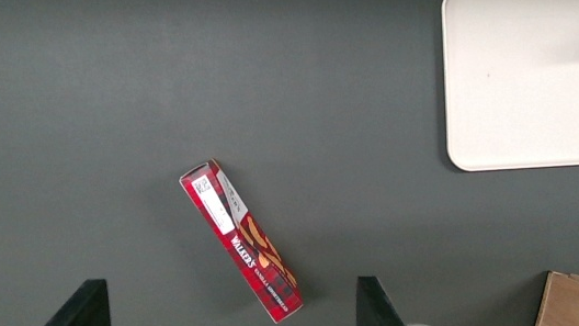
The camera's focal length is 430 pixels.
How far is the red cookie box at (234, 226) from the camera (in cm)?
52.1
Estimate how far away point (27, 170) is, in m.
0.606
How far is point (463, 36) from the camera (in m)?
0.608
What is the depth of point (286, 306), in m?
0.514
